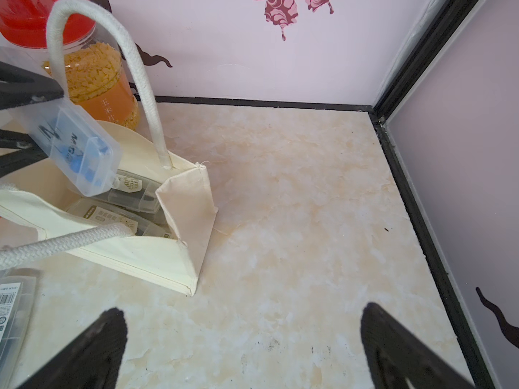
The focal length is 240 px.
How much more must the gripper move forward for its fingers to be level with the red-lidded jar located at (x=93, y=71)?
About 30.9 cm along the axis.
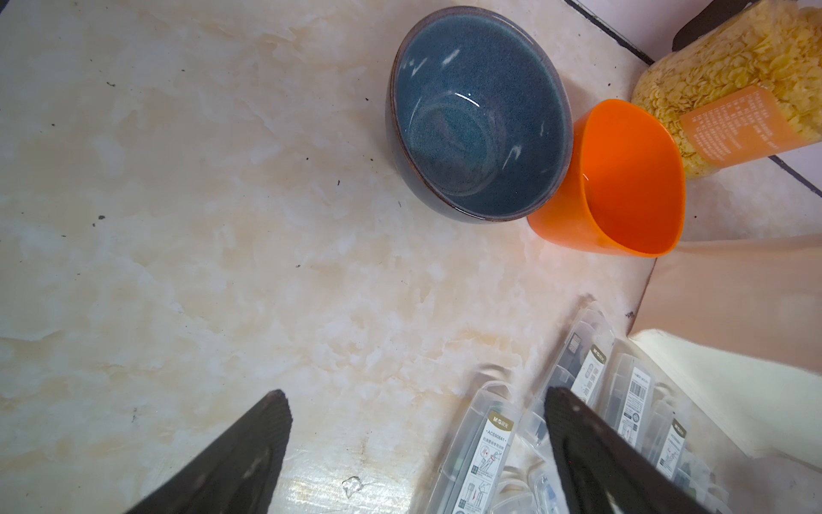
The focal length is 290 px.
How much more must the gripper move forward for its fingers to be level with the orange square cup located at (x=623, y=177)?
About 20.8 cm along the axis.
